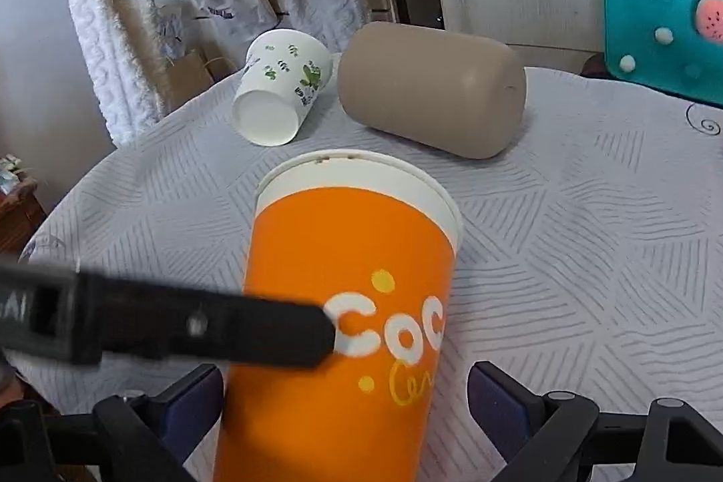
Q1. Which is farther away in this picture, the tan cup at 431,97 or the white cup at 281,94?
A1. white cup

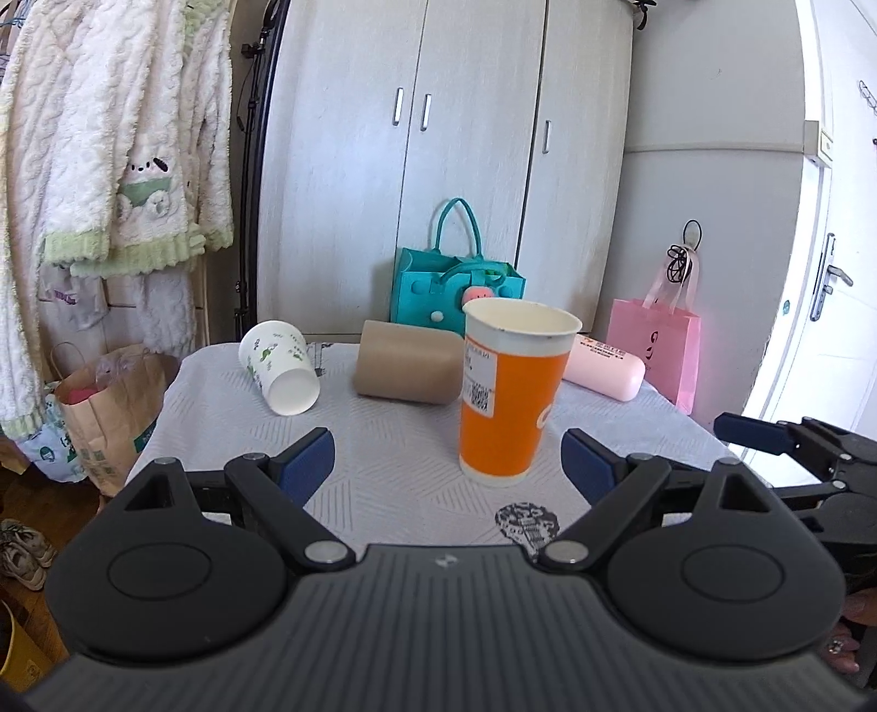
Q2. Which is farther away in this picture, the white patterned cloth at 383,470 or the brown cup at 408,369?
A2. brown cup

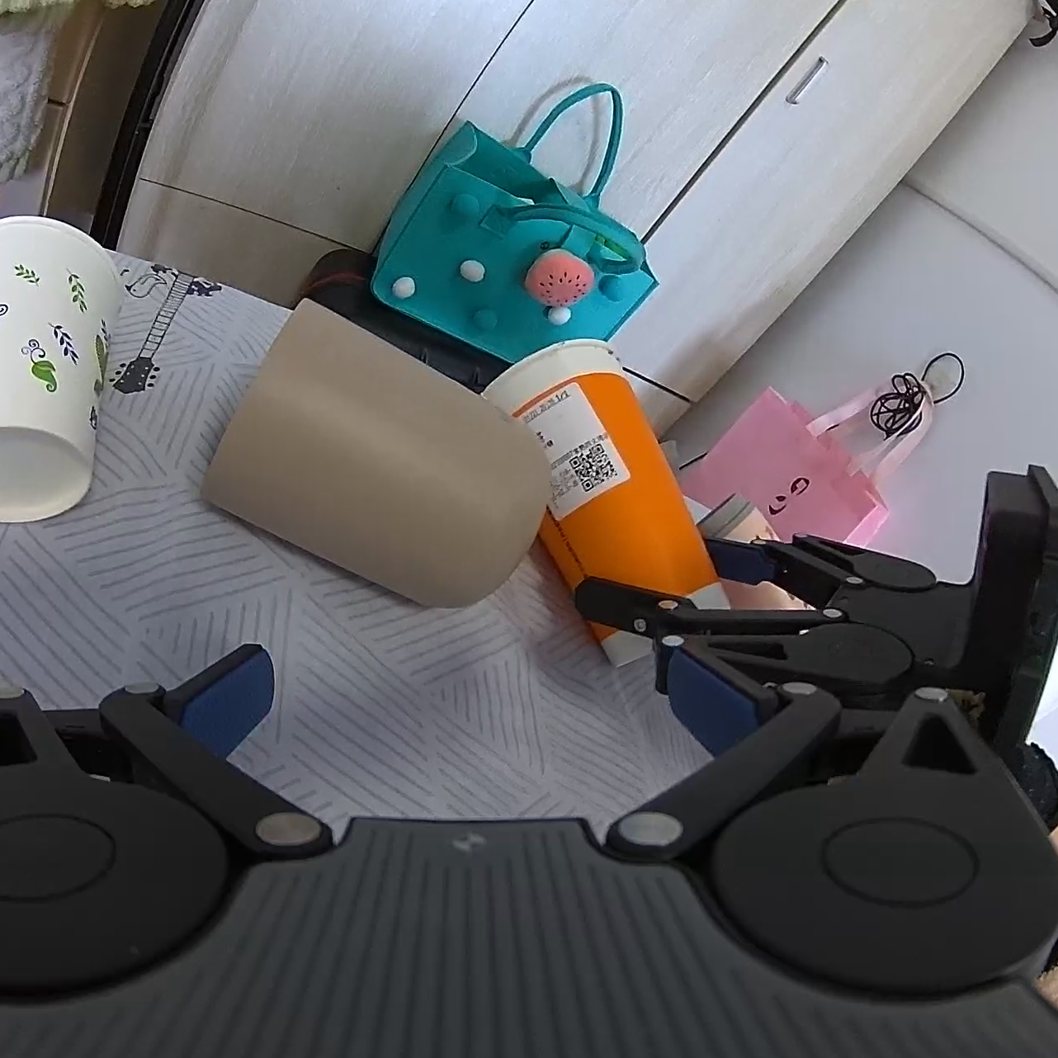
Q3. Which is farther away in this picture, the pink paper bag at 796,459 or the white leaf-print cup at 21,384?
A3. pink paper bag

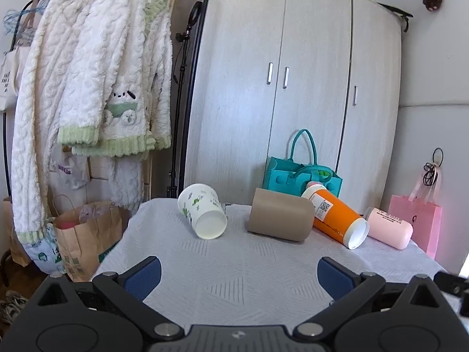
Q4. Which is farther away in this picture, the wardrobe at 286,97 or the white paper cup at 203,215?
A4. wardrobe

